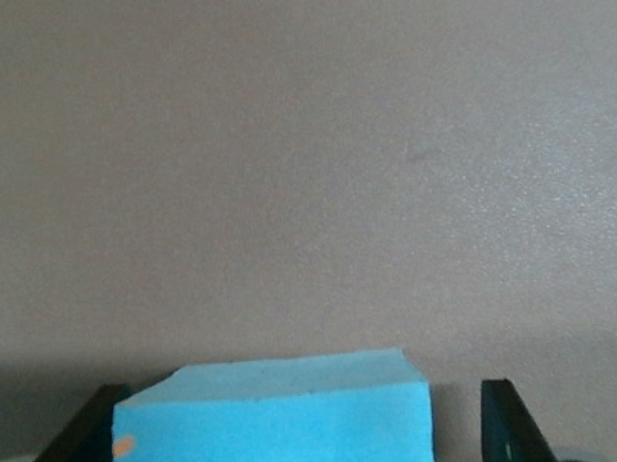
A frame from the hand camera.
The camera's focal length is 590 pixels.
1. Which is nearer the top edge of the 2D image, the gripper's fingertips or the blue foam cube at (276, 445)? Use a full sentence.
The gripper's fingertips are nearer the top of the 2D image than the blue foam cube at (276, 445).
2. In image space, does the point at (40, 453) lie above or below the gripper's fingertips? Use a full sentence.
The point at (40, 453) appears below the gripper's fingertips in the picture.
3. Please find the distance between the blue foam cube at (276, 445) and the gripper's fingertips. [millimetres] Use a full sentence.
From the fingertips, the distance to the blue foam cube at (276, 445) comes to 48 mm.
